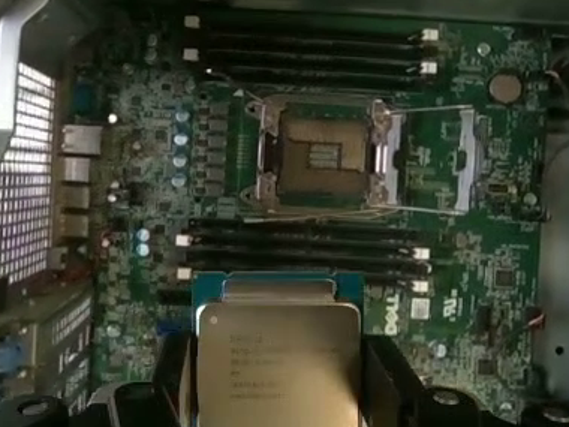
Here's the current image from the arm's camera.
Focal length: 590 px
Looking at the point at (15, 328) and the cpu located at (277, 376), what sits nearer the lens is the cpu located at (277, 376).
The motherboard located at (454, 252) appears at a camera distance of 39.5 centimetres.
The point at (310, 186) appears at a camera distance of 38.3 centimetres.
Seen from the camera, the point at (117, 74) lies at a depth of 37.0 centimetres.
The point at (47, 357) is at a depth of 28.8 centimetres.
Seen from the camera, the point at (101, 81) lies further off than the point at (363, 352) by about 22.8 centimetres.
